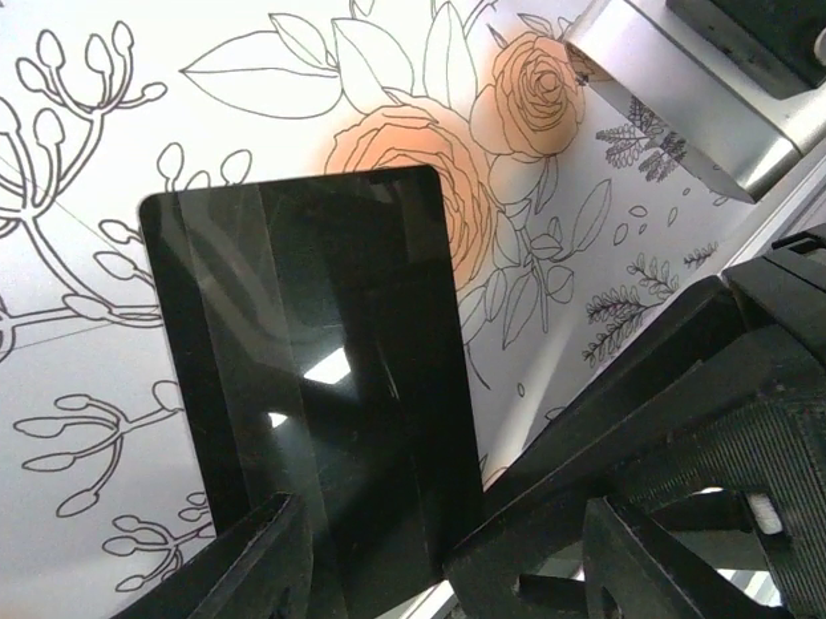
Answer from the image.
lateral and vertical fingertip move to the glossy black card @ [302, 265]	2.6cm to the left, 3.8cm up.
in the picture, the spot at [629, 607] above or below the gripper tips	Below.
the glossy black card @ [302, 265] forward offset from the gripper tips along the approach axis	2.1cm.
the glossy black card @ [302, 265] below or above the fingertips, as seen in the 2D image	Above.
